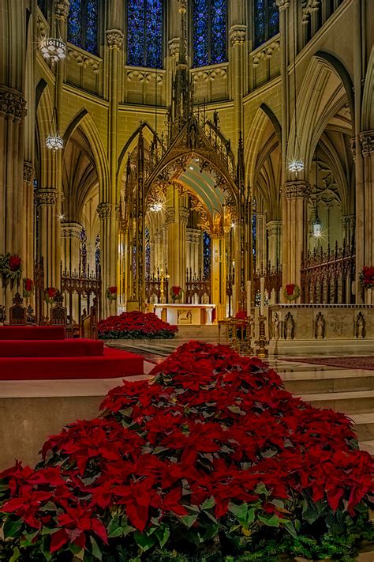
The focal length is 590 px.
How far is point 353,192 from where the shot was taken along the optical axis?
25.1 meters

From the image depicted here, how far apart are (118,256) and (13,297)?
4.78m

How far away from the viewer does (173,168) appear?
16.2m

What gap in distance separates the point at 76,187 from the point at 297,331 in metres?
20.6

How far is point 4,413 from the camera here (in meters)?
3.35

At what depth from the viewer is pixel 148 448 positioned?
2.38 metres

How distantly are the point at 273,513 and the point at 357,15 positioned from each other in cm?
1503

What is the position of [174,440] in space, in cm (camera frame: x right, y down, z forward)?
(-5, 63, 234)

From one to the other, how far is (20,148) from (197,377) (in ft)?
37.0

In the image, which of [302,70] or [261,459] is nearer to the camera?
[261,459]

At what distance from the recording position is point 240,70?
22688 mm

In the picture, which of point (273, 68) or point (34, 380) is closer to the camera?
point (34, 380)

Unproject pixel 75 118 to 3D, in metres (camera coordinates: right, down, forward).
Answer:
(-4.16, -6.02, 21.94)

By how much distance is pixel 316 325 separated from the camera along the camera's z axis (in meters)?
9.45

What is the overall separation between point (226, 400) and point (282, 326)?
6.62 m

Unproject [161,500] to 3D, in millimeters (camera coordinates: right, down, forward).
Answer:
(-90, 767, 2059)

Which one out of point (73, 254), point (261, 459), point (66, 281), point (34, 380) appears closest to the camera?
point (261, 459)

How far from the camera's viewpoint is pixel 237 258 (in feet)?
55.1

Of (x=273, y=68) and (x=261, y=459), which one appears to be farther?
(x=273, y=68)

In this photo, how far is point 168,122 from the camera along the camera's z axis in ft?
54.4

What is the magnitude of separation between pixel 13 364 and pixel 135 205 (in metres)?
11.8

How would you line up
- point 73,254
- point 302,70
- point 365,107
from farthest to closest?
point 73,254 > point 302,70 > point 365,107

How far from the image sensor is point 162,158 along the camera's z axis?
15.7 metres
